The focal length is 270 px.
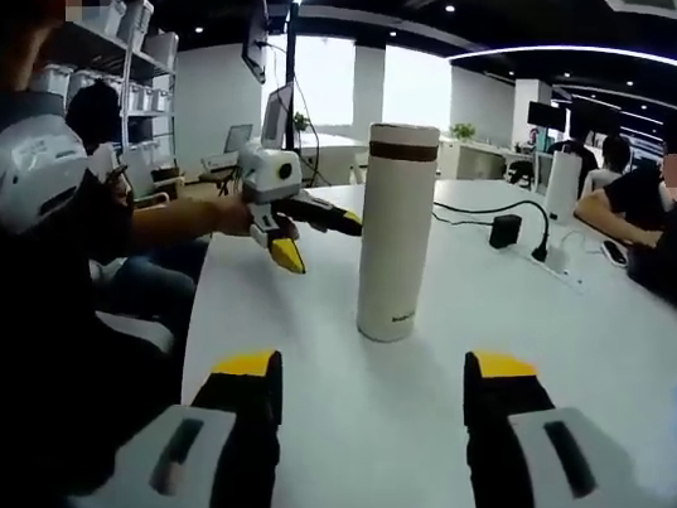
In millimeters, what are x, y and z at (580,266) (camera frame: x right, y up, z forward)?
(493, -39, 378)

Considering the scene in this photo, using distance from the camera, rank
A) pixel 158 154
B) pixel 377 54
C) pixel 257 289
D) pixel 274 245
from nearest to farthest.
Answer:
pixel 274 245 < pixel 257 289 < pixel 158 154 < pixel 377 54

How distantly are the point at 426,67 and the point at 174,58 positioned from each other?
15.479 feet

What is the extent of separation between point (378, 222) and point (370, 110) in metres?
5.02

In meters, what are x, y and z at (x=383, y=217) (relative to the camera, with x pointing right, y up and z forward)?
(0.038, 0.031, 0.220)

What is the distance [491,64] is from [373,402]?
706.9cm

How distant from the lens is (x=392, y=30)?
3662 mm

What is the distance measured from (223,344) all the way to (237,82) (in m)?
4.68

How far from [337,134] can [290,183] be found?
461.3cm

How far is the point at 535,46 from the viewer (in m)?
2.30

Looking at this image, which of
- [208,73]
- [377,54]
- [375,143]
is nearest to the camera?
[375,143]

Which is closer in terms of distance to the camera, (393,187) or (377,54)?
(393,187)

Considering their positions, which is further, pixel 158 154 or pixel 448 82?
pixel 448 82

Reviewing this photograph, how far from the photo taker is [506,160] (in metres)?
3.29

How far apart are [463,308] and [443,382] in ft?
0.43

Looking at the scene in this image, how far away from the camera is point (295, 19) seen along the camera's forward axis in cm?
70.6

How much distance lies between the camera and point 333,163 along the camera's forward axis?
2.86 meters

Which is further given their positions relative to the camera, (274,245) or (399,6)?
(399,6)

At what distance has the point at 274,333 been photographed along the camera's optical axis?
11.59 inches

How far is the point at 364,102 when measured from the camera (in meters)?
4.36

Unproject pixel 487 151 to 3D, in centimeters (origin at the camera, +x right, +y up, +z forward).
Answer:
(201.8, 139.1, 303.6)

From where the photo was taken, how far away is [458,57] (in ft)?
13.39

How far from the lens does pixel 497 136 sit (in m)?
5.21
